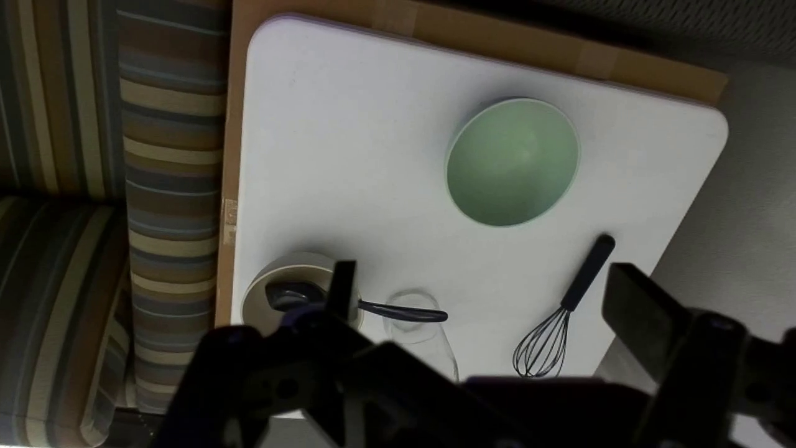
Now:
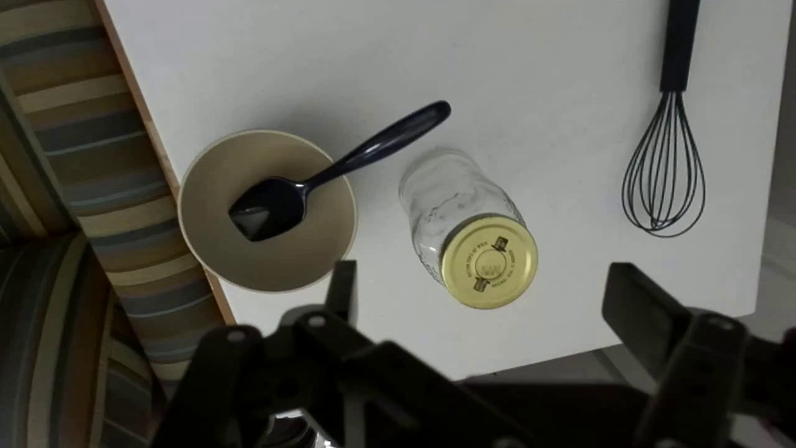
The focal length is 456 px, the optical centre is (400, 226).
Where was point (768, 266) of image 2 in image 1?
hidden
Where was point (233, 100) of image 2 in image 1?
[300, 218]
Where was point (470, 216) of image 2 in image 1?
hidden
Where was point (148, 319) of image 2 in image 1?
[150, 317]
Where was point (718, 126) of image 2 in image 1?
[583, 329]
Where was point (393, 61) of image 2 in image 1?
[415, 233]
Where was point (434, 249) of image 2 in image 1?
hidden
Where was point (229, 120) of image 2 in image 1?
[291, 229]
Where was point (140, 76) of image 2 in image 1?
[244, 183]
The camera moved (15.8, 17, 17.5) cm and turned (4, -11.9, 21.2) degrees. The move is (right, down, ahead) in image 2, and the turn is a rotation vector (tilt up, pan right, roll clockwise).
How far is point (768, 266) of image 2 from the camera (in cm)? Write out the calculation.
Same point in image 1: hidden, so can't triangulate
Estimated depth ≈ 76.4 cm
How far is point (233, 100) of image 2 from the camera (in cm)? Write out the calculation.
Same point in image 1: (300, 218)
Lens distortion: small
Without the rotation = (300, 218) rotated by (-4, 11.9, -21.2) degrees = (404, 268)
Shift in x = 404 − 233 = 171 px
Pixels from centre = 404 − 400 = 4 px
Depth = (focal length × move right − pixels from centre × move ahead) ÷ shift = (456 × 15.8 − 4 × 17.5) ÷ 171 = (7204.8 − 70) ÷ 171 = 7134.8 ÷ 171 = 41.7 cm
